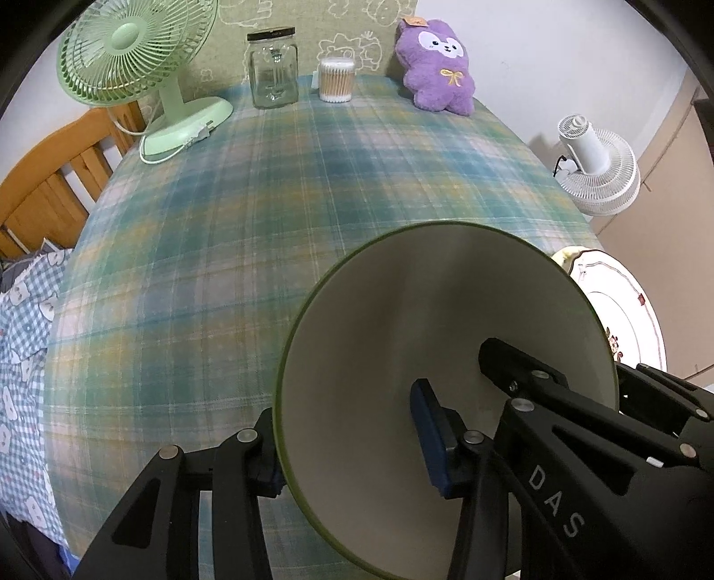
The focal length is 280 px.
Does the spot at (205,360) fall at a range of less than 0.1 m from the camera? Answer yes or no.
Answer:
no
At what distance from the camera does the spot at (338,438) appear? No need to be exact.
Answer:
around 0.09 m
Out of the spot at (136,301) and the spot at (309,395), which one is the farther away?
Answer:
the spot at (136,301)
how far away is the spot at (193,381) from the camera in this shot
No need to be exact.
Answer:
around 0.16 m
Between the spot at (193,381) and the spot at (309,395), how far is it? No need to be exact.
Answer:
around 0.13 m
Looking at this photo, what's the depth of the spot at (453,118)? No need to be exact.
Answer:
around 0.36 m
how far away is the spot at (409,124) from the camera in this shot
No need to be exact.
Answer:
around 0.33 m
